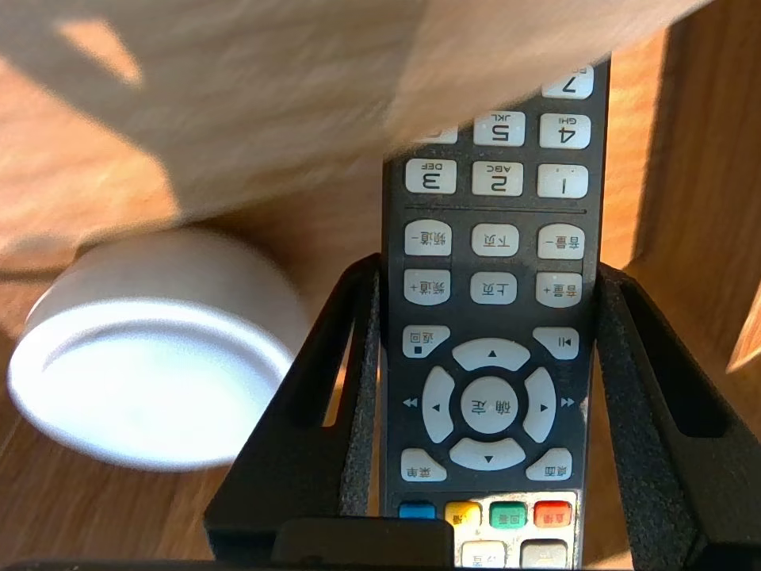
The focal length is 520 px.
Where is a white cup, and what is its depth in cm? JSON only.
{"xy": [154, 358], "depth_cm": 13.9}
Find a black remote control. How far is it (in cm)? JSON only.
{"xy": [490, 333], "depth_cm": 10.5}
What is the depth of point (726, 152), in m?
0.155
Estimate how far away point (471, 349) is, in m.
0.105
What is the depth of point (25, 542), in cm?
17.1
